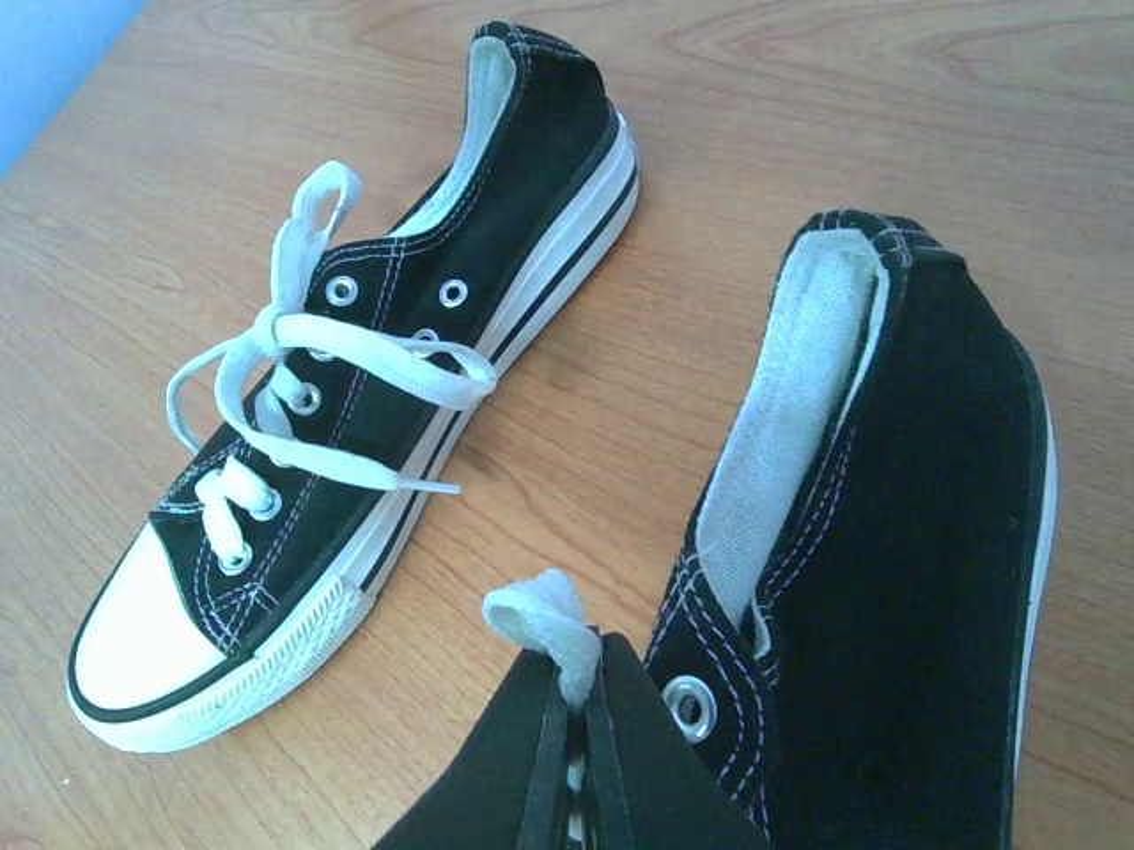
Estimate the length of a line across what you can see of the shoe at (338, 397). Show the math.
Physical size ~ 24.5 cm
Edge pixels: (108, 743), (572, 47)
Apparent size = sqrt((572 - 108)**2 + (743 - 47)**2) = 836 px
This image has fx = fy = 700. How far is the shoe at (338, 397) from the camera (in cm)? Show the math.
Depth = focal length * physical size / apparent size = 700 * 24.5 / 836 = 20.5 cm
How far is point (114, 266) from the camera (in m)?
0.387
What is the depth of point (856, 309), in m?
0.127
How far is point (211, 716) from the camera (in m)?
0.198
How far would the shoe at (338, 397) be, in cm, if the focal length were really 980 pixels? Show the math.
Depth = focal length * physical size / apparent size = 980 * 24.5 / 836 = 28.7 cm
